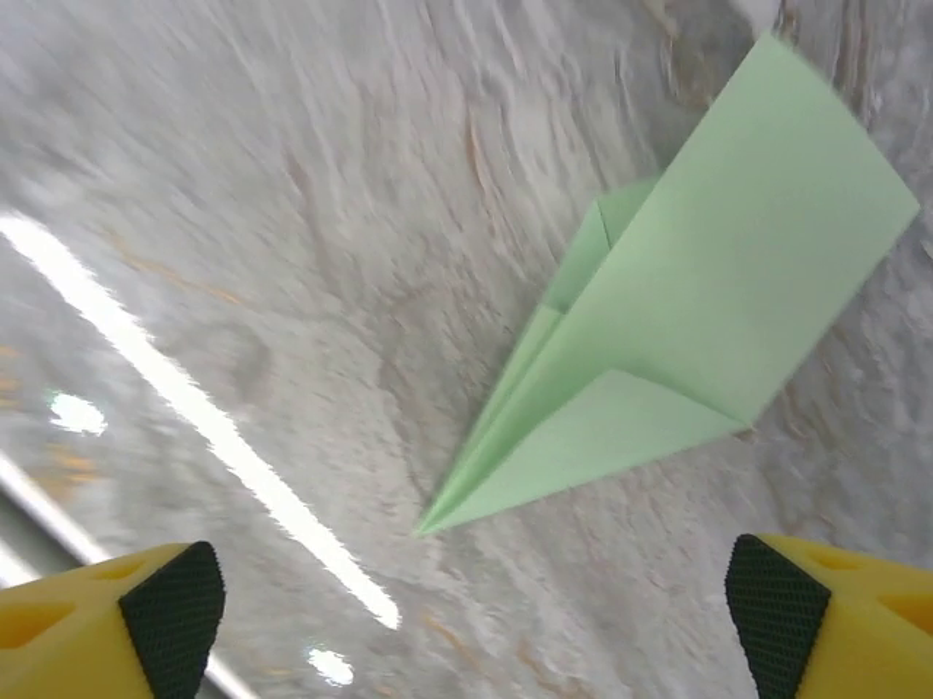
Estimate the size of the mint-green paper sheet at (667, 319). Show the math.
Actual size ~ 16.3 cm
Edge pixels: (523, 502), (840, 102)
Size in pixels = sqrt((840 - 523)**2 + (502 - 102)**2) = 510 px
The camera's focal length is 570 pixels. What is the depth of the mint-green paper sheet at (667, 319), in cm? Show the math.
Distance = focal length * actual size / size in pixels = 570 * 16.3 / 510 = 18.2 cm
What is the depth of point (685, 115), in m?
0.197
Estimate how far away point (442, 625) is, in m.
0.208
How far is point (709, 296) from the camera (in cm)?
18.8
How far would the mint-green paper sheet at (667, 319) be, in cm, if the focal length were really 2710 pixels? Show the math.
Distance = focal length * actual size / size in pixels = 2710 * 16.3 / 510 = 86.6 cm
